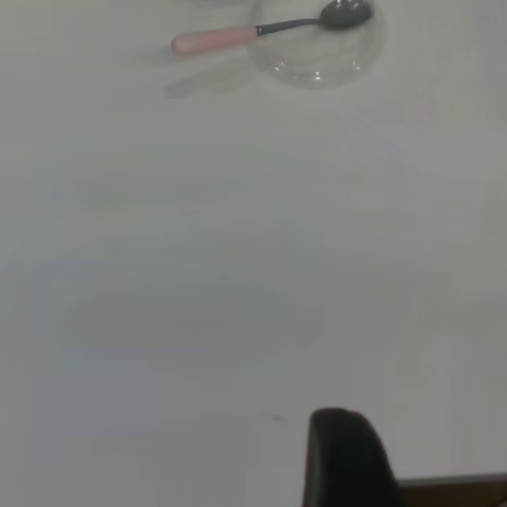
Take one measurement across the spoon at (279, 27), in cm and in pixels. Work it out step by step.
Actual size ≈ 13.4 cm
Endpoints: (174, 52), (371, 6)
Size in pixels = sqrt((371 - 174)^2 + (52 - 6)^2) = 202 px
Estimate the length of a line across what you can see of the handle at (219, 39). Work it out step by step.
Actual size ≈ 5.8 cm
Endpoints: (171, 46), (258, 34)
Size in pixels = sqrt((258 - 171)^2 + (46 - 34)^2) = 88 px
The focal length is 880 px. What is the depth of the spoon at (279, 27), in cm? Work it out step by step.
Depth = focal length * actual size / size in pixels = 880 * 13.4 / 202 = 58.4 cm
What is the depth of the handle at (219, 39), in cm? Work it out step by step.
Depth = focal length * actual size / size in pixels = 880 * 5.8 / 88 = 58.0 cm
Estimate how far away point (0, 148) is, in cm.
55.6
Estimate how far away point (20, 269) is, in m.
0.520
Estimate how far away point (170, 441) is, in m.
0.474
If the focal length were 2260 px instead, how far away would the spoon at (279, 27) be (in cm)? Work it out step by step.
Depth = focal length * actual size / size in pixels = 2260 * 13.4 / 202 = 149.9 cm
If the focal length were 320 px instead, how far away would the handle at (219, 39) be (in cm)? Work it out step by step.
Depth = focal length * actual size / size in pixels = 320 * 5.8 / 88 = 21.1 cm
